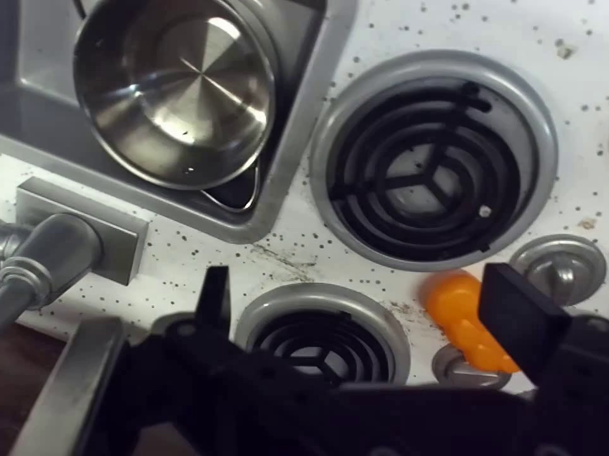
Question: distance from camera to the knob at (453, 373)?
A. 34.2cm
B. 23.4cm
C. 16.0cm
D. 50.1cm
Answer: A.

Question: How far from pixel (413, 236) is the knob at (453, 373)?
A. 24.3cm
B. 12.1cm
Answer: B.

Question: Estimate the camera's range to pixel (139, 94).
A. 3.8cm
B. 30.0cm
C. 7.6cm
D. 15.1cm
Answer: B.

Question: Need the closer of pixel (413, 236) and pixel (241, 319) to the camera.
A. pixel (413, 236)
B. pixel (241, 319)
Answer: A.

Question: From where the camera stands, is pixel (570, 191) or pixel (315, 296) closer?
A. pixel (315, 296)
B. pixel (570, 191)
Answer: B.

